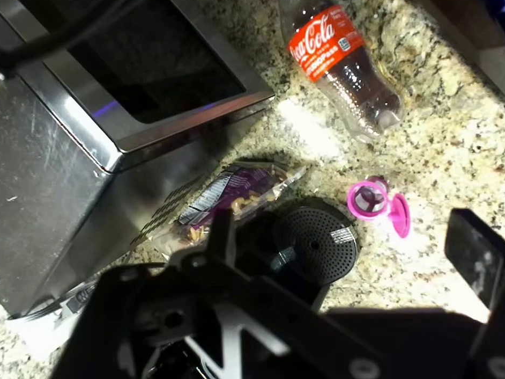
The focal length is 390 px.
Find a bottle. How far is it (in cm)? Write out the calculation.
Location: (338, 61)
Endpoints: (310, 79), (363, 40)
Span in pixels = sqrt((363 - 310)**2 + (79 - 40)**2) = 66 px
Actual span ~ 6.9 cm
Distance from the camera = focal length * actual span / span in pixels = 390 * 6.9 / 66 = 40.8 cm
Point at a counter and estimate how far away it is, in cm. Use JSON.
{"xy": [465, 140], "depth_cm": 45.2}
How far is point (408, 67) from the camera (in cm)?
45.0
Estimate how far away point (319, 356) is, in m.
0.07
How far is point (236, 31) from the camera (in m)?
0.53
